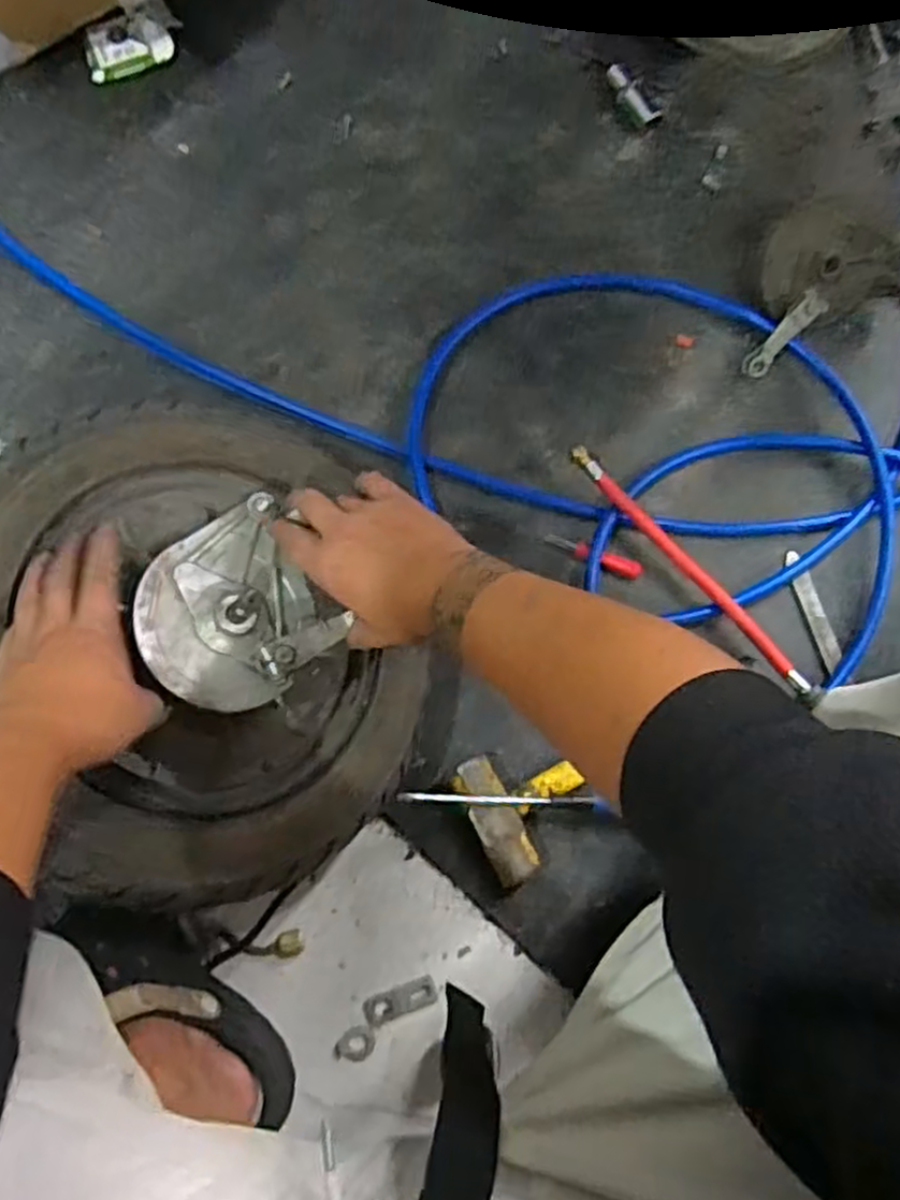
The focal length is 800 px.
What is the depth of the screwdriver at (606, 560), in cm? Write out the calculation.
Opposite edges: (545, 540), (642, 574)
True span across the view ≈ 10.0 cm
Span in pixels = √((642 − 545)² + (574 − 540)²) = 103 px
Depth = focal length × true span / span in pixels = 800 × 10.0 / 103 = 77.7 cm
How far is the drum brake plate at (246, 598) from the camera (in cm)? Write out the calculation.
Opposite edges: (147, 672), (302, 574)
True span across the view ≈ 12.9 cm
Span in pixels = √((302 − 147)² + (672 − 574)²) = 183 px
Depth = focal length × true span / span in pixels = 800 × 12.9 / 183 = 56.4 cm
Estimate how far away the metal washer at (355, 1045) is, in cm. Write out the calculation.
Opposite edges: (335, 1045), (375, 1045)
True span across the view ≈ 3.5 cm
Span in pixels = 375 − 335 = 40 px
Depth = focal length × true span / span in pixels = 800 × 3.5 / 40 = 70.0 cm
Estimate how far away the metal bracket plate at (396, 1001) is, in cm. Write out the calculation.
Opposite edges: (364, 1017), (436, 985)
True span across the view ≈ 7.0 cm
Span in pixels = √((436 − 364)² + (1017 − 985)²) = 79 px
Depth = focal length × true span / span in pixels = 800 × 7.0 / 79 = 70.9 cm
